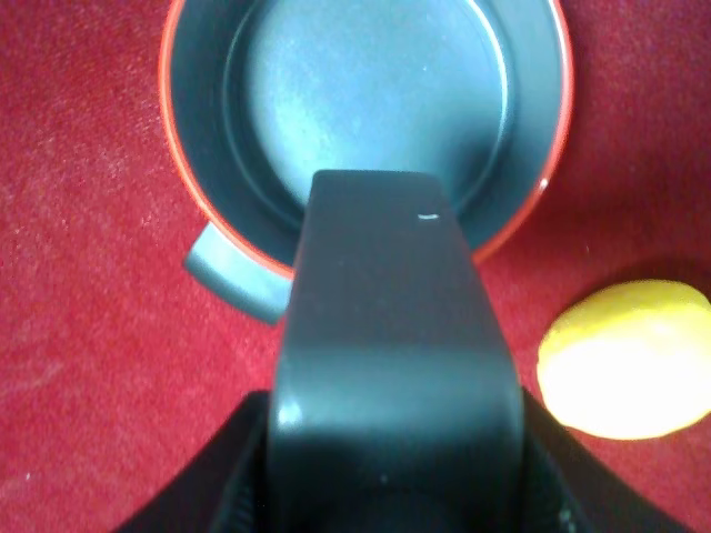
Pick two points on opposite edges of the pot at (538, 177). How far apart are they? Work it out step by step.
Physical size ≈ 13.7 cm
Edges: (176, 161), (557, 161)
Apparent size = 557 − 176 = 381 px
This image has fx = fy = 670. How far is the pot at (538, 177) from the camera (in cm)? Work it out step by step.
Distance from the camera = focal length × physical size / apparent size = 670 × 13.7 / 381 = 24.1 cm
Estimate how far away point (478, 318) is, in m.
0.105
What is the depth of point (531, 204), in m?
0.248
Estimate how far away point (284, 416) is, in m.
0.091
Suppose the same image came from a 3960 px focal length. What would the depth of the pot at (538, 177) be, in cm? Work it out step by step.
Distance from the camera = focal length × physical size / apparent size = 3960 × 13.7 / 381 = 142.4 cm
